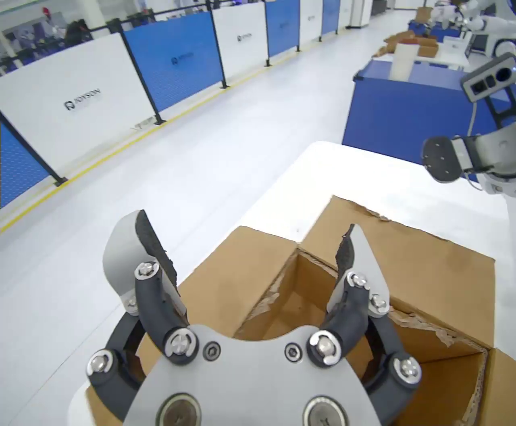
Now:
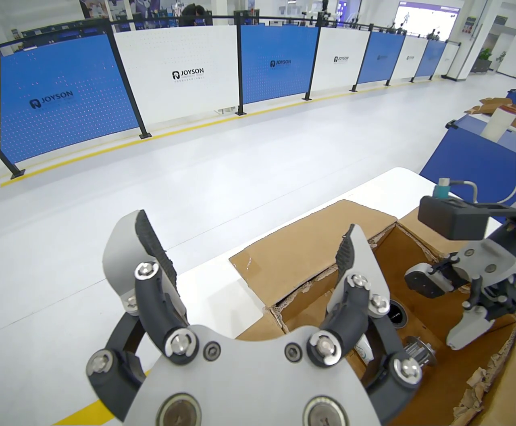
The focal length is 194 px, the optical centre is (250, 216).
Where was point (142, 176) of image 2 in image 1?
[68, 231]
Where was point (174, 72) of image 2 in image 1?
[66, 103]
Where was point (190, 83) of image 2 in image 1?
[90, 109]
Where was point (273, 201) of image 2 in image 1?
[217, 207]
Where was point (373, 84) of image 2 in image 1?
[285, 53]
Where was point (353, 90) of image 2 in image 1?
[267, 65]
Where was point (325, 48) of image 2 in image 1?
[224, 30]
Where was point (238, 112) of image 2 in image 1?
[156, 122]
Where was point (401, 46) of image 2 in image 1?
[299, 9]
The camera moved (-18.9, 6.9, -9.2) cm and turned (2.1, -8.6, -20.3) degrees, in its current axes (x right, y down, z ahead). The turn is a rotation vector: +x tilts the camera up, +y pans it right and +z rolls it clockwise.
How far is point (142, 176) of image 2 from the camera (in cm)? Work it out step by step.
Match in image 1: (68, 231)
Lens distortion: too large to triangulate
Depth ~ 182.1 cm
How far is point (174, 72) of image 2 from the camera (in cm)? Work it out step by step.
Match in image 1: (66, 103)
Lens distortion: too large to triangulate
Depth ~ 214.1 cm
